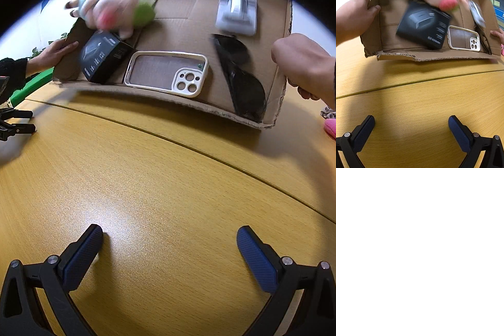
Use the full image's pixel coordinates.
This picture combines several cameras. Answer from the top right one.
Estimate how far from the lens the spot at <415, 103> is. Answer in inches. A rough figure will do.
4in or so.

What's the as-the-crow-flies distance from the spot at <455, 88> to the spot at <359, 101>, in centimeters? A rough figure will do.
~15cm

